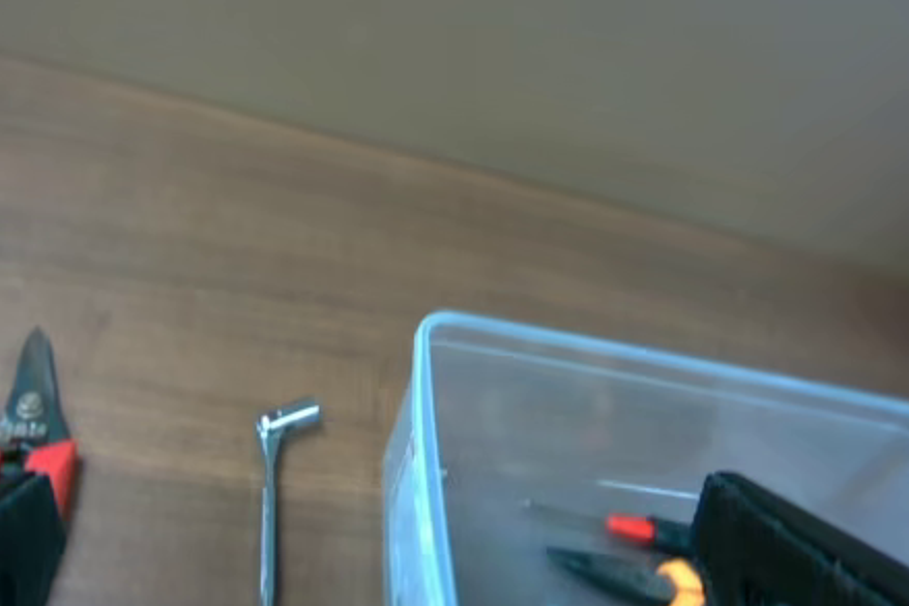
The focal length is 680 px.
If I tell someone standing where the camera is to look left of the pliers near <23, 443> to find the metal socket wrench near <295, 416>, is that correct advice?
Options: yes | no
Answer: no
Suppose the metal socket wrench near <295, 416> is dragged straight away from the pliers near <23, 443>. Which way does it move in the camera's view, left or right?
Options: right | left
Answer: right
